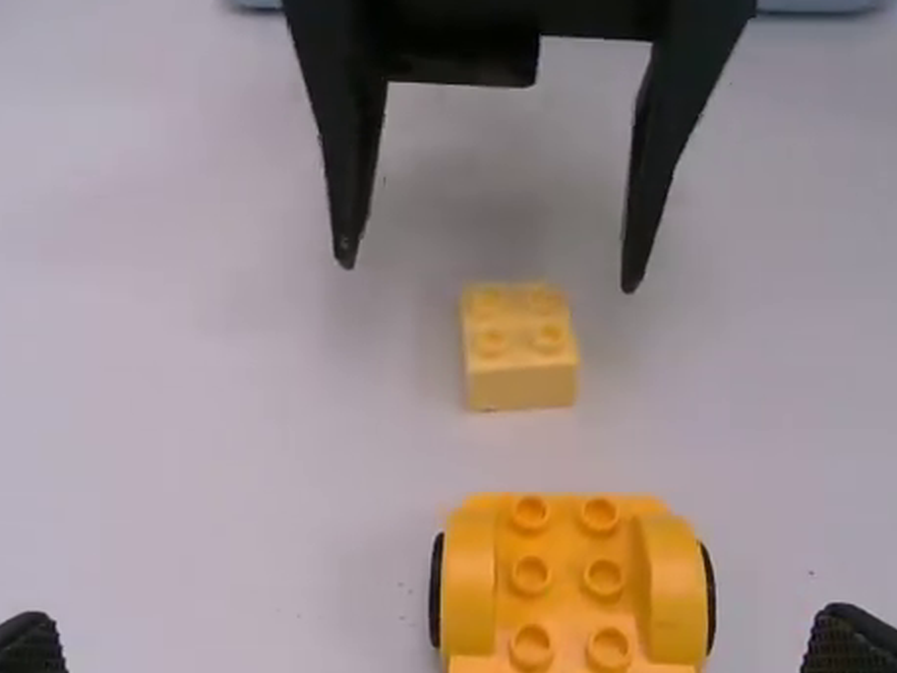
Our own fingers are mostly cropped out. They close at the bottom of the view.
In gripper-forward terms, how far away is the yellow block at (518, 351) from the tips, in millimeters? 137 mm
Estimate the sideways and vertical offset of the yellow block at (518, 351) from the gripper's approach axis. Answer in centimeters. right 2.5 cm / down 2.1 cm
